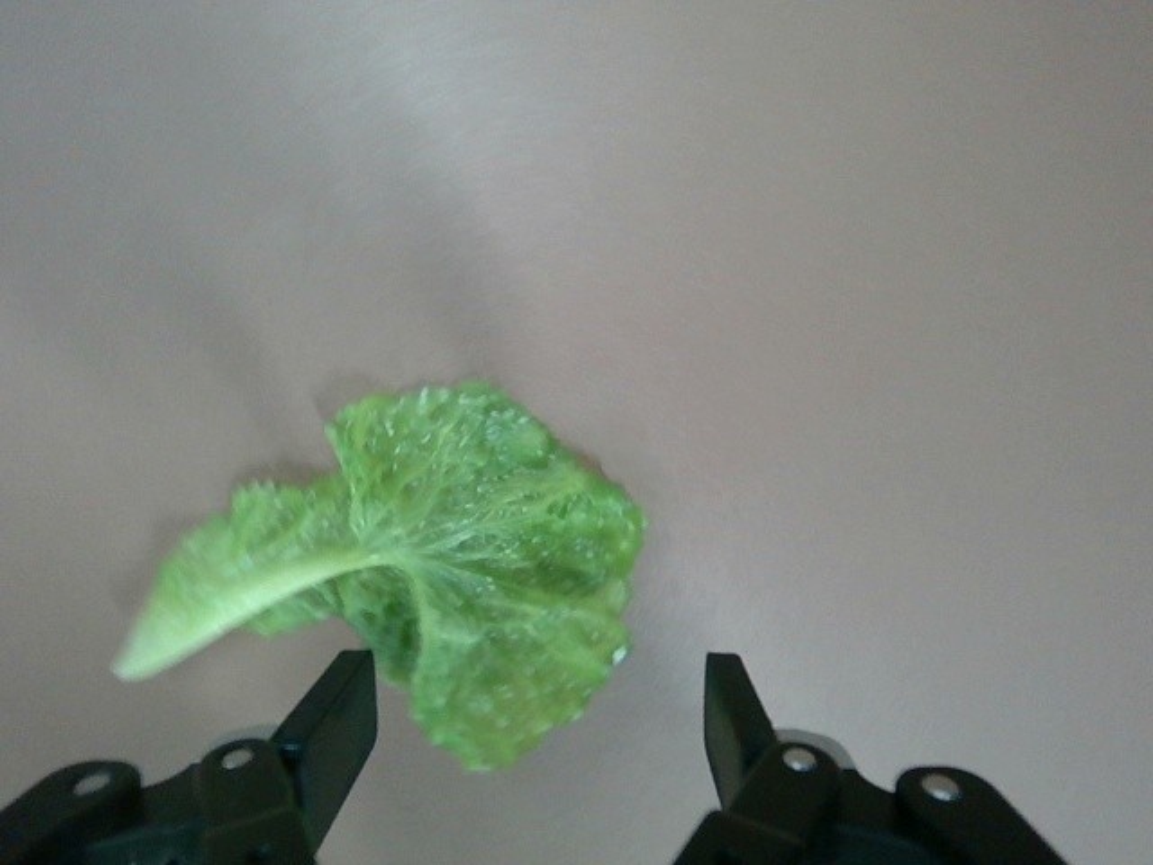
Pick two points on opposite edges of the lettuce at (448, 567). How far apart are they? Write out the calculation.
True span ~ 14.1 cm
Edges: (230, 511), (621, 613)
Span in the image = sqrt((621 - 230)**2 + (613 - 511)**2) = 404 px
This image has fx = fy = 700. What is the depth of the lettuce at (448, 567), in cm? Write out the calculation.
Distance = focal length * true span / span in the image = 700 * 14.1 / 404 = 24.4 cm
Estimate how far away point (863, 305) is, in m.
0.26
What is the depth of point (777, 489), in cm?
26.7
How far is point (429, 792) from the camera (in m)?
0.27
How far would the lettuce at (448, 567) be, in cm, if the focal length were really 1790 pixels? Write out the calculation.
Distance = focal length * true span / span in the image = 1790 * 14.1 / 404 = 62.5 cm
